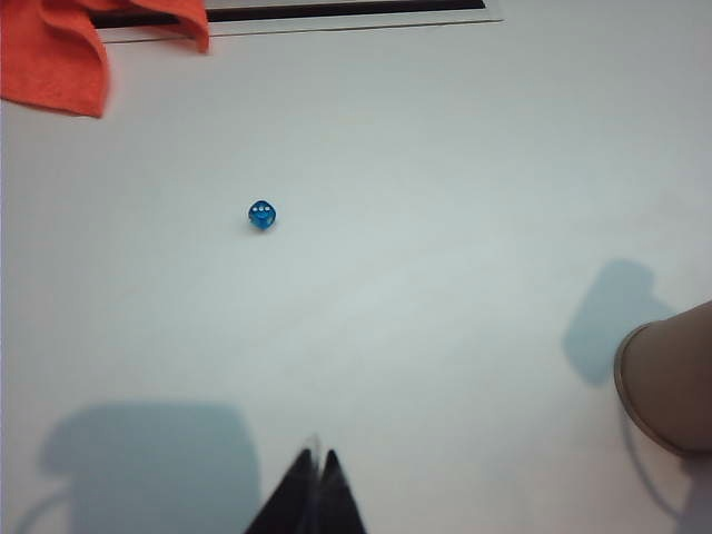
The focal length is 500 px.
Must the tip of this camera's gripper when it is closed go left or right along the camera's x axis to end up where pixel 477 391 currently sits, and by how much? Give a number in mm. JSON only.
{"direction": "right", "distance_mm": 67}

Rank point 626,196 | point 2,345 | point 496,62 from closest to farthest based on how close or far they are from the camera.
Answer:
point 2,345
point 626,196
point 496,62

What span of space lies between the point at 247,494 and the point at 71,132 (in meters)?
0.234

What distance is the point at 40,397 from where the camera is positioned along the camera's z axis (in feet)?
0.769

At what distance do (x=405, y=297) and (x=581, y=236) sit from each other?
121 mm

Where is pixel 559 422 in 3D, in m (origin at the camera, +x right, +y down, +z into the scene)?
(0.098, 0.078, 0.257)

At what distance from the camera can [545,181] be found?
329 mm

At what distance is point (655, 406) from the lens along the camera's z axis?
0.249 m

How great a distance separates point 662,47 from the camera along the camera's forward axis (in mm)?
408

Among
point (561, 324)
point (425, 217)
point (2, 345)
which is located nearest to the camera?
point (2, 345)

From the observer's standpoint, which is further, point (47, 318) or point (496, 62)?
point (496, 62)

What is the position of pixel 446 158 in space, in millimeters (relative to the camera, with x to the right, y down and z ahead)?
(53, -72, 329)

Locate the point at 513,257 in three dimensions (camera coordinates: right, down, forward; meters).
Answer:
(0.088, -0.006, 0.300)

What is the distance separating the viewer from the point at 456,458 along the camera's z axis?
0.243m

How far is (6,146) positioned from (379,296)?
235mm

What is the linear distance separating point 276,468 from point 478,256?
6.30 inches

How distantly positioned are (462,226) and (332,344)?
0.358 ft

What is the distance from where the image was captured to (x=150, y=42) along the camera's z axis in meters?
0.346

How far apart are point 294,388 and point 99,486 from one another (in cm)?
9.3

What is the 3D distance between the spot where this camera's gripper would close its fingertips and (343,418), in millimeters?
155

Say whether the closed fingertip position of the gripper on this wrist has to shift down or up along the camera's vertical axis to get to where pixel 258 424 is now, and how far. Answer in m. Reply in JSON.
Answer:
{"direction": "down", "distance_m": 0.036}

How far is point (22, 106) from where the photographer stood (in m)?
0.309

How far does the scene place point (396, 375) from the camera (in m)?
0.259

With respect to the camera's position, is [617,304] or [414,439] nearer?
[414,439]

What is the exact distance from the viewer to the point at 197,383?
245mm

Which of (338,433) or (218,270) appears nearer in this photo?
(338,433)

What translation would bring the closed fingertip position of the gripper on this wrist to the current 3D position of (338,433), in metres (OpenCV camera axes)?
(-0.004, 0.041, 0.147)
